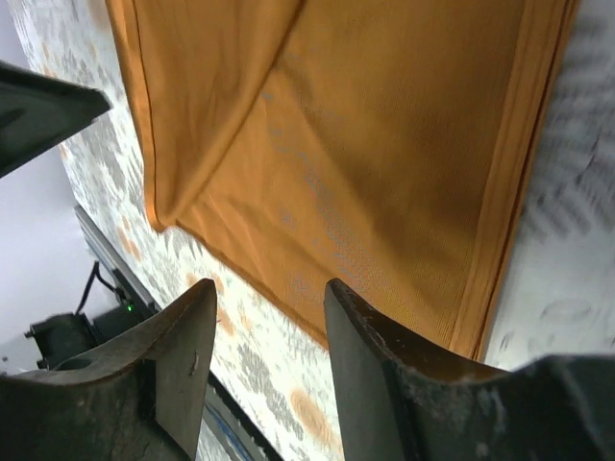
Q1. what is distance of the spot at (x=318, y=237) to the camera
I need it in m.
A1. Roughly 0.188 meters

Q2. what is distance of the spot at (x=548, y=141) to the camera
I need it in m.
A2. Roughly 0.104 meters

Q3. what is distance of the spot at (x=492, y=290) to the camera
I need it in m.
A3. Roughly 0.131 meters

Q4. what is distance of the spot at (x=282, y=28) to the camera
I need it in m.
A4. Roughly 0.153 meters

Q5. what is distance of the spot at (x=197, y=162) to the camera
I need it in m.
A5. Roughly 0.242 meters

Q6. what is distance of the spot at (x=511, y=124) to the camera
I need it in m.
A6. Roughly 0.107 meters

